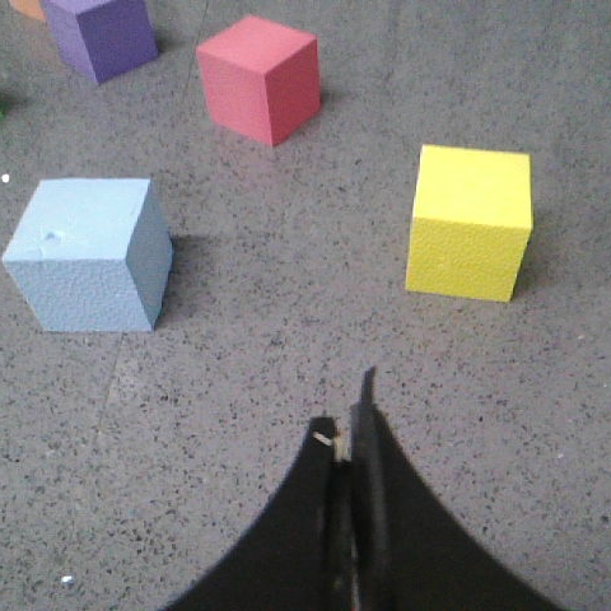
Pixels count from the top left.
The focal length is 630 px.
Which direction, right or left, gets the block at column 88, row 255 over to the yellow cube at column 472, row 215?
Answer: right
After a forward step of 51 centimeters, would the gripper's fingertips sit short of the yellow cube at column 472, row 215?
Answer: nope
